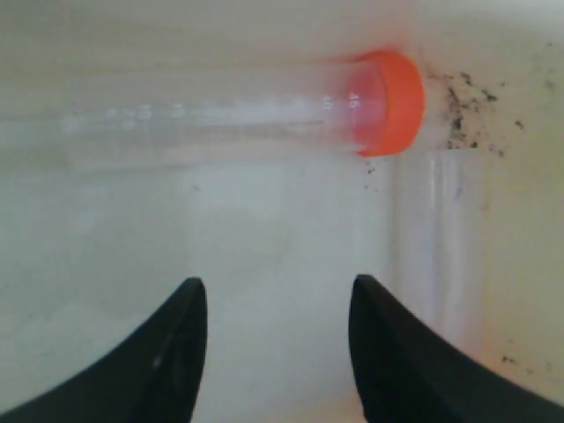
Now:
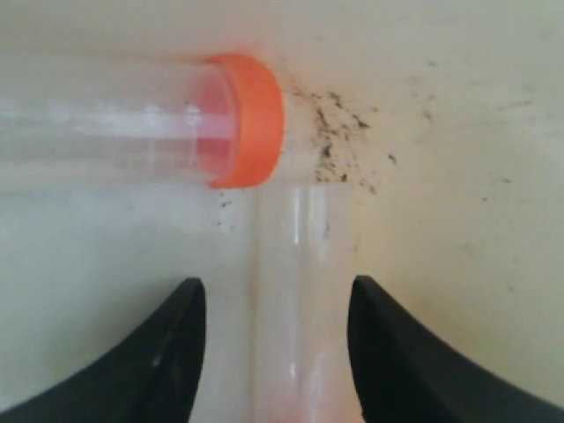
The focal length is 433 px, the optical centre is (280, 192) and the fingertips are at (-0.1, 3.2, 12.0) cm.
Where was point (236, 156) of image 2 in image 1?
[383, 130]
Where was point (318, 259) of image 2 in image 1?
[451, 219]
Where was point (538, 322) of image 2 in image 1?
out of view
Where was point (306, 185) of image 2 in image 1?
[439, 155]
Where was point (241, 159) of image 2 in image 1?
[387, 132]
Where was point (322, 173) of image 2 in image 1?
[454, 142]
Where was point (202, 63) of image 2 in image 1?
[356, 61]
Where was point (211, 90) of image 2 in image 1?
[362, 81]
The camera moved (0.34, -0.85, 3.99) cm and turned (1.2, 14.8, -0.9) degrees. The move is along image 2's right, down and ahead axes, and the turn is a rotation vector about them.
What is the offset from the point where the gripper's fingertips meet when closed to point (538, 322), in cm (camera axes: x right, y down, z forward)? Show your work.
Same point in image 1: out of view, so can't triangulate
Depth ~ 10.1 cm
Right of the camera = (x - centre x) * depth / focal length = (538 - 280) * 10.1 / 433 = 6.0 cm
Down from the camera = (y - centre y) * depth / focal length = (322 - 192) * 10.1 / 433 = 3.0 cm
Offset = (right, down, depth) - fingertips = (6.0, 3.0, 10.1) - (-0.1, 3.2, 12.0) = (6.1, -0.2, -1.9) cm
Between the fingers? no
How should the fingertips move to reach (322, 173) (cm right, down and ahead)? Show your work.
Same point in image 1: (454, 142)
Lens distortion: small
Without the rotation = (454, 142) rotated by (-1.2, -14.8, 0.9) degrees = (334, 156)
Shift in y = 156 - 173 = -17 px
Pixels from centre = 156 - 192 = -36 px
Depth = (focal length * move down - pixels from centre * move ahead) / shift = (433 * (-0.85) - (-36) * 3.99) / (-17) = (-368.05 - (-143.64)) / (-17) = -224.41 / (-17) = 13.2 cm
Right of the camera = (x - centre x) * depth / focal length = (322 - 280) * 13.2 / 433 = 1.3 cm
Down from the camera = (y - centre y) * depth / focal length = (173 - 192) * 13.2 / 433 = -0.6 cm
Offset = (right, down, depth) - fingertips = (1.3, -0.6, 13.2) - (-0.1, 3.2, 12.0) = (1.4, -3.8, 1.2) cm
Between the fingers? no
